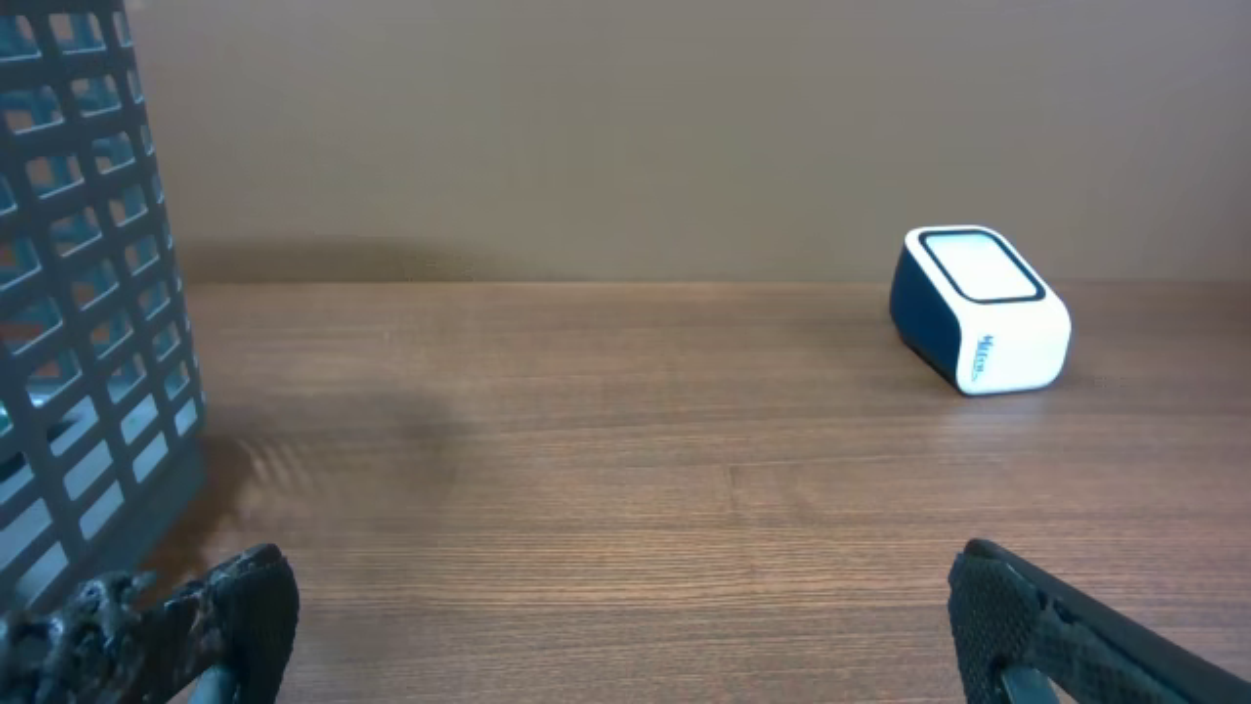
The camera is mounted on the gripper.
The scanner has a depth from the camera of 44 cm.
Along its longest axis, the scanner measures 15 cm.
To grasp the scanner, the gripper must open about 10 cm.
